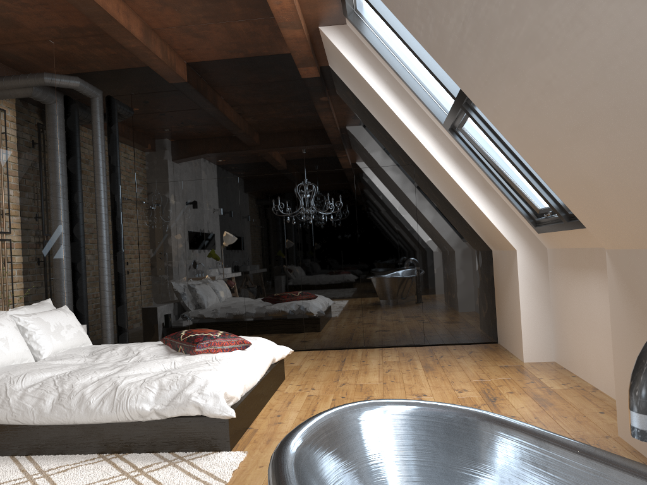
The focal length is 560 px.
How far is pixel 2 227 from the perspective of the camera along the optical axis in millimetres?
4750

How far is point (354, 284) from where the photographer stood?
6.23m

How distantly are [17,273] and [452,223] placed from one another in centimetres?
430

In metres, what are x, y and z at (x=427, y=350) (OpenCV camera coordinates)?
(1.08, 1.13, 5.83)

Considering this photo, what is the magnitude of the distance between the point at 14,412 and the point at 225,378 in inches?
47.1

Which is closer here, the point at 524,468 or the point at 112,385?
the point at 524,468

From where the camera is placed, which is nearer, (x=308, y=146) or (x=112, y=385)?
(x=112, y=385)

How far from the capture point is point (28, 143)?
518cm

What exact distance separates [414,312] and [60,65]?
484 cm

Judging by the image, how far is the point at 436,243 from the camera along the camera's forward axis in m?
6.15

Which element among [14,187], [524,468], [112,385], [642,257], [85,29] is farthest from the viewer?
[85,29]

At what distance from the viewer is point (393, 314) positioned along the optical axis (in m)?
6.19

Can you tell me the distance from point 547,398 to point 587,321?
2.32ft

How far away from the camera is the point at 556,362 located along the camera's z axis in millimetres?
4886

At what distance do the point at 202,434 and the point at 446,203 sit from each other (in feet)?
13.0

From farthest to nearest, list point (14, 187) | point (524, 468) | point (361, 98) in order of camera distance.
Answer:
point (361, 98)
point (14, 187)
point (524, 468)

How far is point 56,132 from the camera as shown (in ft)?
18.5

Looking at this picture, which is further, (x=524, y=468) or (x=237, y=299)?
(x=237, y=299)

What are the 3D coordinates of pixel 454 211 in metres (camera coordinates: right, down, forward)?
(1.44, -0.34, 6.14)

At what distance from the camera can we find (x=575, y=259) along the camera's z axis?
14.0 ft

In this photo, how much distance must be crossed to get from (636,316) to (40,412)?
3.21m

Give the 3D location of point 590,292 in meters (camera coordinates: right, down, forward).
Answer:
(1.91, 0.35, 4.00)

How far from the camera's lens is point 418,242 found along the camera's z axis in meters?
6.17
